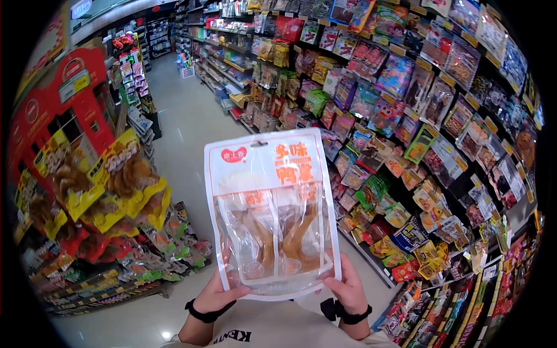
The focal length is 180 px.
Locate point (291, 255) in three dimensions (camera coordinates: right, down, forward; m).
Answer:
(0.020, 0.125, 0.240)

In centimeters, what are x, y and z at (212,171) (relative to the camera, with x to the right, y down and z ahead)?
(-10.4, 0.2, 26.8)

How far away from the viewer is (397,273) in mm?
1072

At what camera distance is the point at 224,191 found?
0.863ft

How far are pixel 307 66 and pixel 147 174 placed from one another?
4.490 feet

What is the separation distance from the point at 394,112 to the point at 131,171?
4.035 ft

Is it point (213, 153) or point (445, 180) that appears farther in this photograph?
point (445, 180)

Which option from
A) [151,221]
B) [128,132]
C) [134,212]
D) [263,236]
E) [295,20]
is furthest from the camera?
[295,20]

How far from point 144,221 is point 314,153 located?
2.016 ft

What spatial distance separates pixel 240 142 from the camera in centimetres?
28.3

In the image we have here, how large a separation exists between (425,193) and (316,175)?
3.240 ft

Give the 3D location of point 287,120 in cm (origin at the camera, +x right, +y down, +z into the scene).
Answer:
(9.5, -47.5, 162.9)

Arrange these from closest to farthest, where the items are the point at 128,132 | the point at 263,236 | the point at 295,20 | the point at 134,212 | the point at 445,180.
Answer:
the point at 263,236
the point at 128,132
the point at 134,212
the point at 445,180
the point at 295,20

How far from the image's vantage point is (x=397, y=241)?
1026 mm

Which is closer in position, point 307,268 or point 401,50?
point 307,268

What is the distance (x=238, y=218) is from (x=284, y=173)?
0.096 meters

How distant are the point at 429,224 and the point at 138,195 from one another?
1.440 m

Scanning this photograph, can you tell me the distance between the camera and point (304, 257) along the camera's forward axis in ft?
0.790

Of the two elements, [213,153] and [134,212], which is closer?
[213,153]

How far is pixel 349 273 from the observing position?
24.1 centimetres

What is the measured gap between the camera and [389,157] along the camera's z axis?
3.222ft

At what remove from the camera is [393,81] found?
2.377 ft

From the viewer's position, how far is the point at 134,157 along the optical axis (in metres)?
0.342
